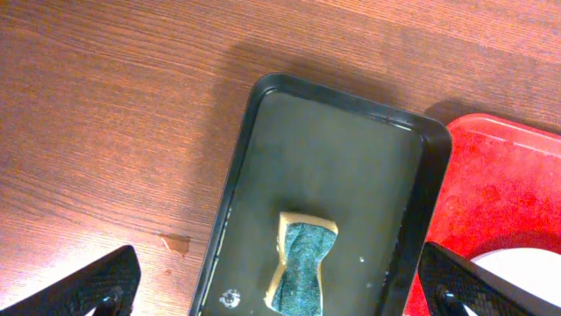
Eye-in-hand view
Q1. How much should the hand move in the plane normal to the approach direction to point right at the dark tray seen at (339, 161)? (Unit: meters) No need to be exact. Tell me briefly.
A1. It's 0.06 m to the right and 0.06 m down.

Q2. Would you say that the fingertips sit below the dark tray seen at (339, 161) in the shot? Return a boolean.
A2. True.

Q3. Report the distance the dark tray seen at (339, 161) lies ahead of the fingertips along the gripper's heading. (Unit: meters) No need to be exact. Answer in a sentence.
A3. The along-axis distance from the fingertips to the dark tray seen at (339, 161) works out to 0.19 m.

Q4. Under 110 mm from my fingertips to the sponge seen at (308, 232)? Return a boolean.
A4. false

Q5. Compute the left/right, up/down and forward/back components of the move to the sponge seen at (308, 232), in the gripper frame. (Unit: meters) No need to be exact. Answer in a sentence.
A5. You'd move 0.03 m to the right, 0.11 m down and 0.14 m forward.

